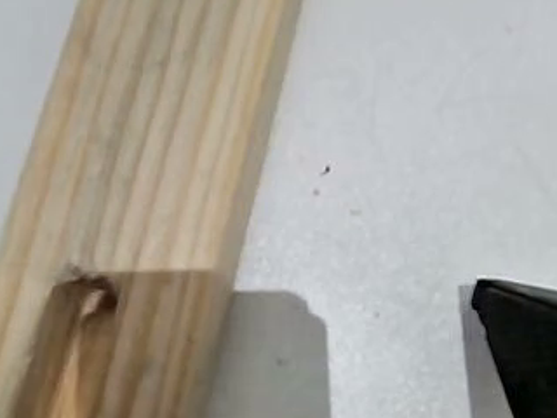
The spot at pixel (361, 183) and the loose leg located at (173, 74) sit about 4.2 centimetres from each other.
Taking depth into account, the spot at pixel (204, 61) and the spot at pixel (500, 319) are 6.3 centimetres apart.
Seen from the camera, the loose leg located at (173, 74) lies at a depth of 8.9 centimetres.
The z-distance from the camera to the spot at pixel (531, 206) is 10.7 centimetres.
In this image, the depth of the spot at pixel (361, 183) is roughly 10.7 centimetres.
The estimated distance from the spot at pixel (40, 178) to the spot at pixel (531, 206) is 9.0 centimetres.
